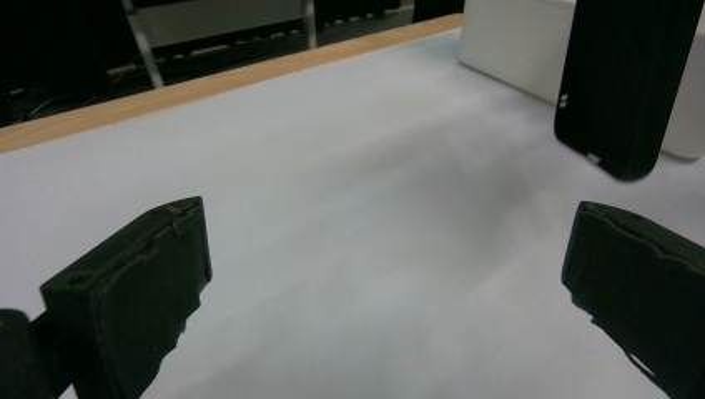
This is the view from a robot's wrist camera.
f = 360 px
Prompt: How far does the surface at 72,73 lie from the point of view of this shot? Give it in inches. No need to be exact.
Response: approximately 56 in

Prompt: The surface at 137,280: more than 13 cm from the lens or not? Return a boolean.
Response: false

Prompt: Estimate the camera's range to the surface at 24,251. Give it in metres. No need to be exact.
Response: approximately 0.23 m

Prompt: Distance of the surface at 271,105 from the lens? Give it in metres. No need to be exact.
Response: approximately 0.37 m

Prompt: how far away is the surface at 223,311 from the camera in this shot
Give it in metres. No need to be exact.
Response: approximately 0.20 m

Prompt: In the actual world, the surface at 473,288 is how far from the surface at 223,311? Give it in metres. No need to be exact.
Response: approximately 0.14 m

